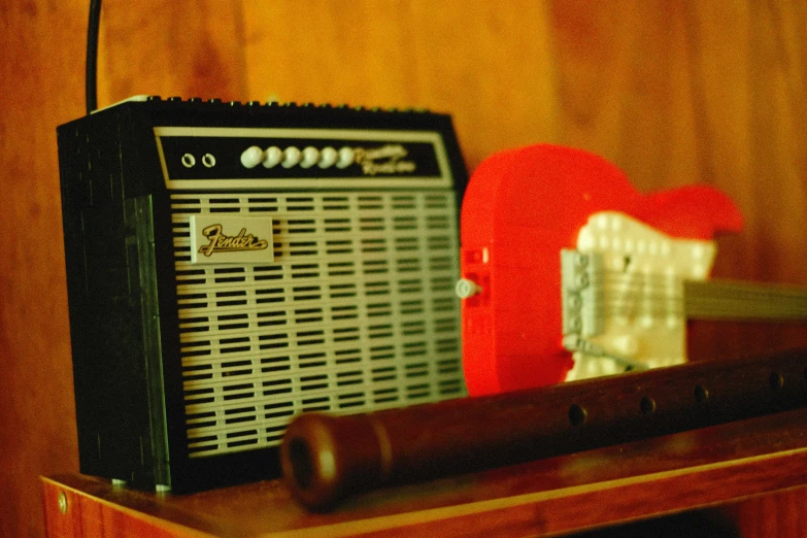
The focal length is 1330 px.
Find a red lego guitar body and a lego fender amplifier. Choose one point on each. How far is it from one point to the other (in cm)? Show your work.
Red lego guitar body: at (533, 244), depth ≈ 41.1 cm
Lego fender amplifier: at (253, 276), depth ≈ 40.2 cm
Gap across the image ≈ 8.6 cm
Depth gap = 41.1 − 40.2 = 0.9 cm
Total distance = √(gap across the image² + depth gap²) = √(8.6² + 0.9²) = 8.6 cm
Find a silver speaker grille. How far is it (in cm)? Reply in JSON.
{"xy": [317, 312], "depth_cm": 41.5}
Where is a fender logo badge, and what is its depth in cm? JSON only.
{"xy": [230, 241], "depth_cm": 39.5}
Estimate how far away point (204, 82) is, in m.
0.494
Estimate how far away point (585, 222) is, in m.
0.429
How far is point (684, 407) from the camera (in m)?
0.370
